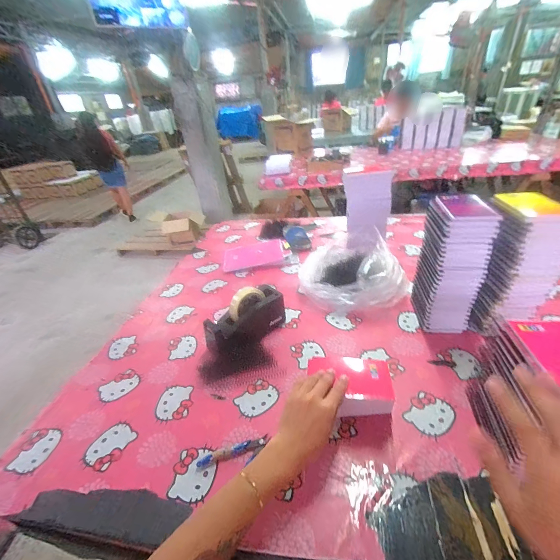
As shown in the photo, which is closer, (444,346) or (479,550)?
(479,550)

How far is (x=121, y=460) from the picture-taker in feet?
1.650

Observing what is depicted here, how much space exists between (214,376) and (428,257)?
550mm

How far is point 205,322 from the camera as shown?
2.177 feet

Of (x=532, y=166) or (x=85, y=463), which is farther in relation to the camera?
(x=532, y=166)

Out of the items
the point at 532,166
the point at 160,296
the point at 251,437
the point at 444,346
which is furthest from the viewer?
the point at 532,166

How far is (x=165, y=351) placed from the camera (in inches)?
28.21

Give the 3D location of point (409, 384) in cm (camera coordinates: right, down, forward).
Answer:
(25.8, 20.9, 56.5)

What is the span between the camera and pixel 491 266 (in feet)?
1.918

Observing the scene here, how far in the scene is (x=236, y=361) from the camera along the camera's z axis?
64.1 cm

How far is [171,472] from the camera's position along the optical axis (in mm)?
475

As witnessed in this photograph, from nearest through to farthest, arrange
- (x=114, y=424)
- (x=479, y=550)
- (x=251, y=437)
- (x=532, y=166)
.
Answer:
(x=479, y=550)
(x=251, y=437)
(x=114, y=424)
(x=532, y=166)

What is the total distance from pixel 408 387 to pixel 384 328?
170mm

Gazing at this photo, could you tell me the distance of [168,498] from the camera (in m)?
0.445

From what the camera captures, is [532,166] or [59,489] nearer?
[59,489]

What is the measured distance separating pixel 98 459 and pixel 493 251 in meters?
0.845

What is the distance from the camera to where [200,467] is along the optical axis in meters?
0.476

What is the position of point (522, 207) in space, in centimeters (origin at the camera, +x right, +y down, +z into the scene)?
(49.4, -14.9, 57.8)

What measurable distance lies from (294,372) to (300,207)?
243.2 centimetres

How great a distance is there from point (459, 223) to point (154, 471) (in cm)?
69.7

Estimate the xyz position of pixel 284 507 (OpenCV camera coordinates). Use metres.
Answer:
(0.007, 0.333, 0.415)

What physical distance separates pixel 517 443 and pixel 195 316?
28.72 inches

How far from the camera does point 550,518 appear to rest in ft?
0.780
